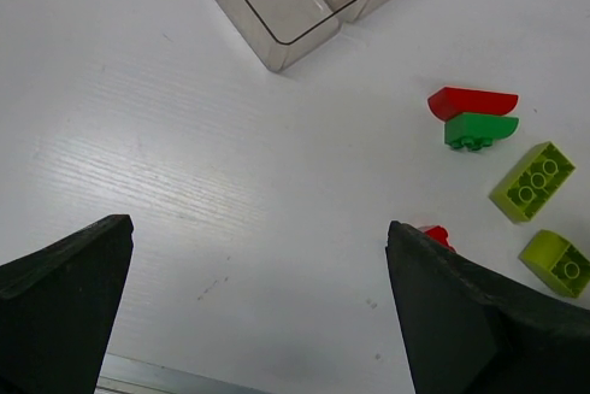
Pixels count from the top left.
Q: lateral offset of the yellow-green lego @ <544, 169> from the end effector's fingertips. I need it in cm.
Just about 22.9 centimetres right.
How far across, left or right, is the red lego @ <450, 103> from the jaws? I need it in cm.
For the red lego @ <450, 103>: 14.2 centimetres right.
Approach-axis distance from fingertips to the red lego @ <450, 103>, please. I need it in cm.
Around 19.9 centimetres forward.
